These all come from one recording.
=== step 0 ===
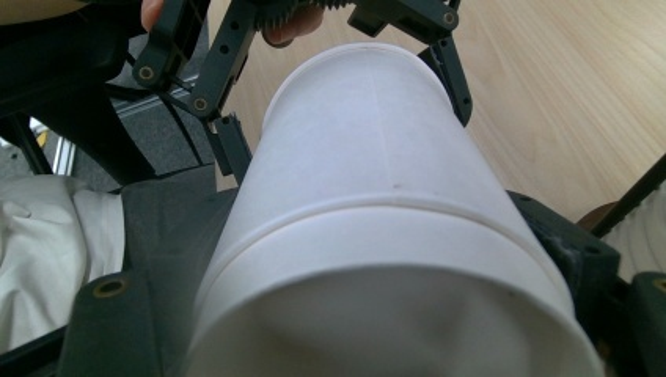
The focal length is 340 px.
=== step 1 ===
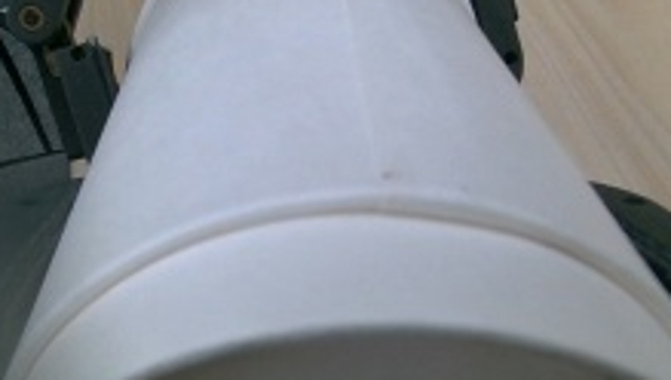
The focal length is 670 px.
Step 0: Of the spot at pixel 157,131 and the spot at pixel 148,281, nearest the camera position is the spot at pixel 148,281.
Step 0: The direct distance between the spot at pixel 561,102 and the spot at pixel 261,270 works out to 29.1 cm.
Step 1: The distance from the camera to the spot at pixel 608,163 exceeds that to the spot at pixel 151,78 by 16.7 cm.
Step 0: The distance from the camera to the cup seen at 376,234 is 5.0 cm.
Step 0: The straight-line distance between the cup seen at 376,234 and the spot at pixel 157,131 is 153.9 cm.
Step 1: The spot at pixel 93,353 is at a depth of 5.3 cm.
